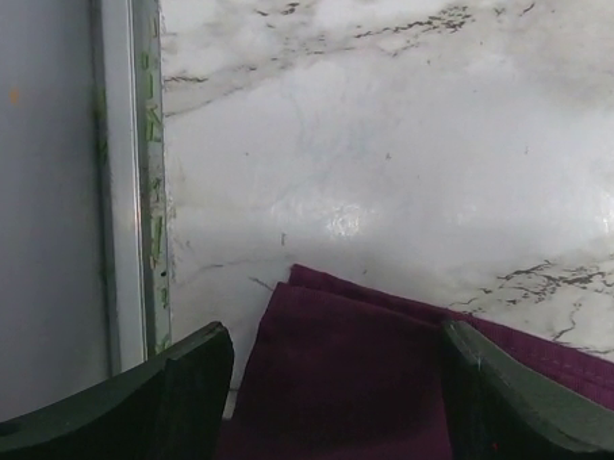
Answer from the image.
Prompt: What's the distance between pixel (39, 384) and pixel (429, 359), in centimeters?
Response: Best guess: 11.9 centimeters.

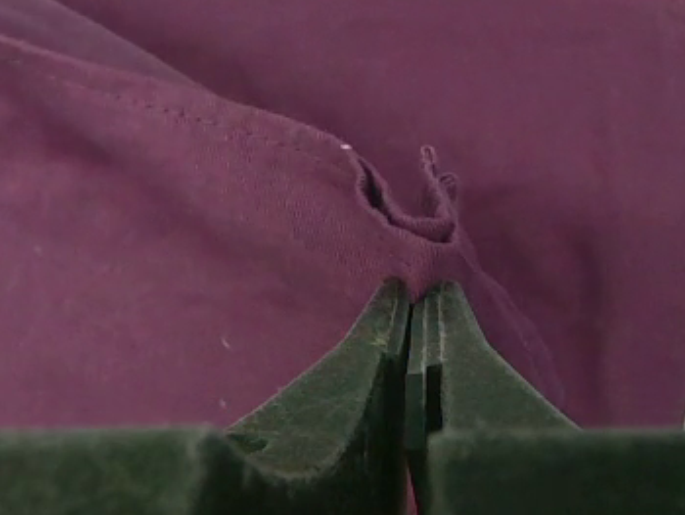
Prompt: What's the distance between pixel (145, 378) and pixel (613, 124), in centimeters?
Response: Best guess: 21.5 centimeters.

